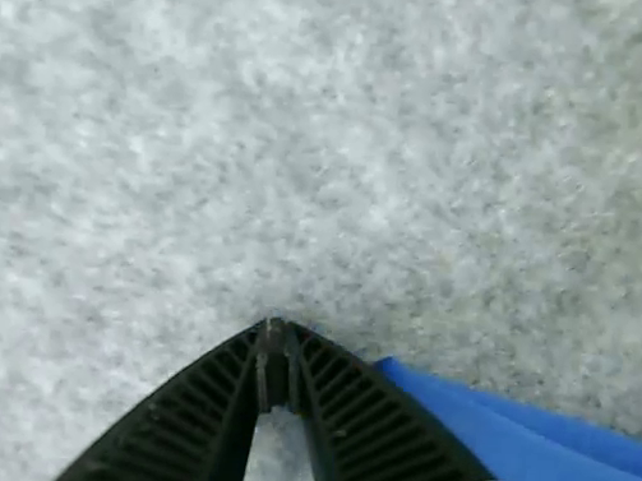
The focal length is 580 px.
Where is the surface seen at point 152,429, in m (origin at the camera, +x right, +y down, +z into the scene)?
(-0.027, 0.030, 0.091)

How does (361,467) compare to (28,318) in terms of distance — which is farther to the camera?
(28,318)

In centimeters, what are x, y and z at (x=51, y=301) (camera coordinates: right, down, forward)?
(-6.5, 1.5, 13.9)

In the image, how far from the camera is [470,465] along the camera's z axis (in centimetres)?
8.5

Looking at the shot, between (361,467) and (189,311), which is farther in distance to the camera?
(189,311)

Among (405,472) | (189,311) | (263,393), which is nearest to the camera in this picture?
(405,472)

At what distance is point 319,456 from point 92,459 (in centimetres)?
3.4

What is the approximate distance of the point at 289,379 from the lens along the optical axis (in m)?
0.11

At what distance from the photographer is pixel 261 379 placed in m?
0.11

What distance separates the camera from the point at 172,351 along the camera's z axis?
0.474ft

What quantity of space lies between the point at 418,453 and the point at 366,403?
13 mm

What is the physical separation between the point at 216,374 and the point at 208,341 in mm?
38

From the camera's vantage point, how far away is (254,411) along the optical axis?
114 mm

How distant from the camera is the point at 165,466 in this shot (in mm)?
85

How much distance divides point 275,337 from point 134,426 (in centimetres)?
3.5

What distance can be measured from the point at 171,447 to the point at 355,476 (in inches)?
1.12

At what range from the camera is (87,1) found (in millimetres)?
125

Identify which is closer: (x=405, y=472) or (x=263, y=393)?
(x=405, y=472)

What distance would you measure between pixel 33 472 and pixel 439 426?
111mm

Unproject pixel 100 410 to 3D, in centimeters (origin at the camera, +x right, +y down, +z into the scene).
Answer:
(-5.6, 4.3, 14.5)

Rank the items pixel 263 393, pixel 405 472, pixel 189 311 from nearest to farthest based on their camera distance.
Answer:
1. pixel 405 472
2. pixel 263 393
3. pixel 189 311

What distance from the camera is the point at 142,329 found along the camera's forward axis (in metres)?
0.14

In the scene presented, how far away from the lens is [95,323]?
0.14 m
